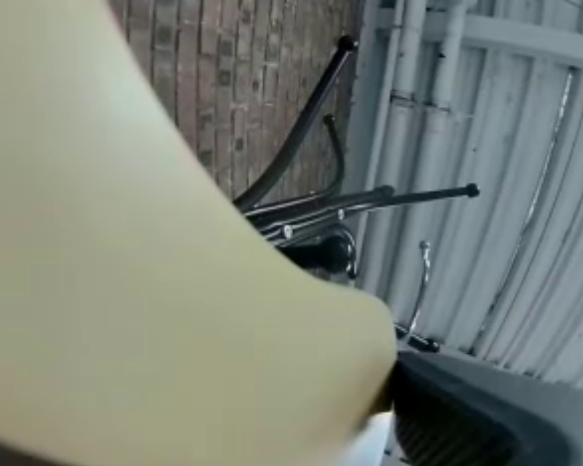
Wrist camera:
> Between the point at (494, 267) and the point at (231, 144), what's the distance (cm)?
155.2 centimetres
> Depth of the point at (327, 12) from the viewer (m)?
0.937 metres
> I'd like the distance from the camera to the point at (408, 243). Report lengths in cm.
135.6 centimetres
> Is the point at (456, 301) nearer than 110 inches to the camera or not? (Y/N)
Y
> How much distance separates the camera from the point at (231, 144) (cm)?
85.4 centimetres
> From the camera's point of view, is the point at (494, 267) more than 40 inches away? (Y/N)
Y
